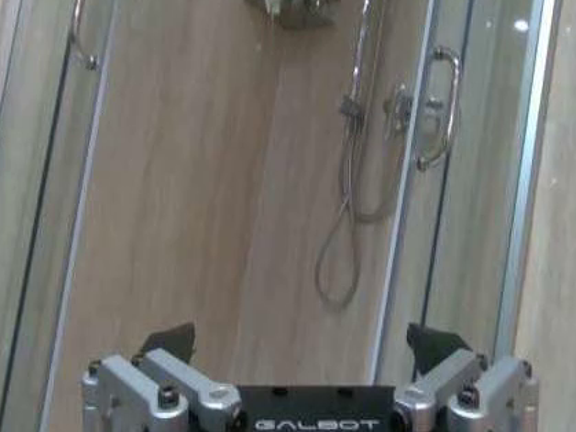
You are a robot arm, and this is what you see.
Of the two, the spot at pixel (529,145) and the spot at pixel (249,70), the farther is the spot at pixel (249,70).
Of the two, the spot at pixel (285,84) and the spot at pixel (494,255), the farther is the spot at pixel (285,84).
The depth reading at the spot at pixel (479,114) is 1.08 meters.
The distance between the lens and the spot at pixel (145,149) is 1.29 meters.
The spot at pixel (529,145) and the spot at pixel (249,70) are 0.89 meters apart.
